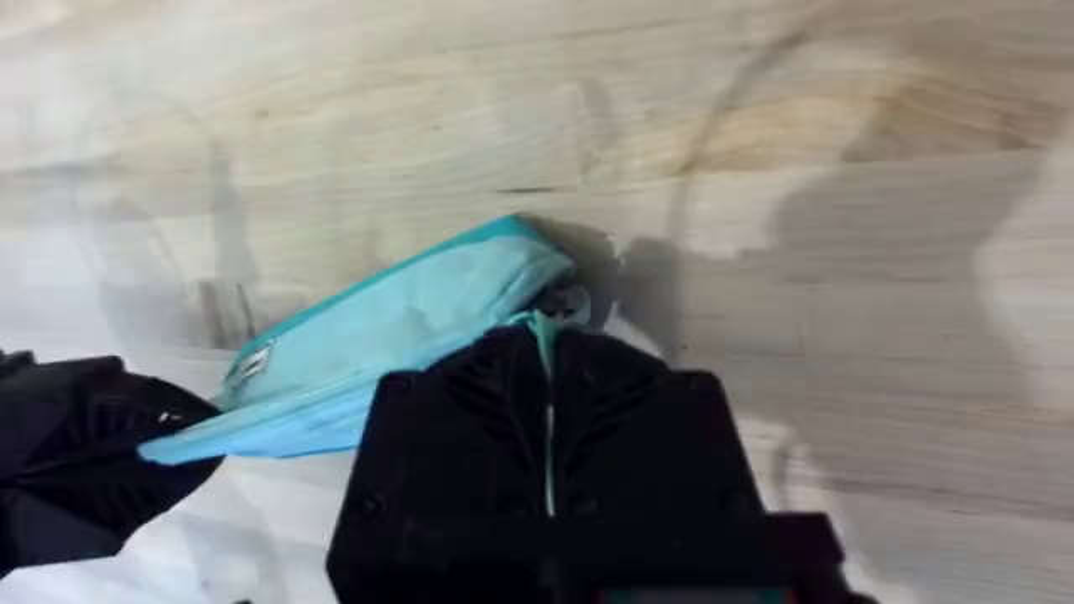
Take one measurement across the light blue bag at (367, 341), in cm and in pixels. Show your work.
Real size ≈ 16.9 cm
Edges: (225, 454), (520, 222)
Size in the image = √((520 - 225)² + (454 - 222)²) = 375 px
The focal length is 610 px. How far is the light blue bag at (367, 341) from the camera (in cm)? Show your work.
Depth = focal length × real size / size in the image = 610 × 16.9 / 375 = 27.5 cm
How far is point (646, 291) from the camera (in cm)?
27.8
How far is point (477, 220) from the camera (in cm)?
30.8
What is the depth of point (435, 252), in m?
0.31
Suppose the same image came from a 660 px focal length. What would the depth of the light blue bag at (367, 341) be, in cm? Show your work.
Depth = focal length × real size / size in the image = 660 × 16.9 / 375 = 29.7 cm
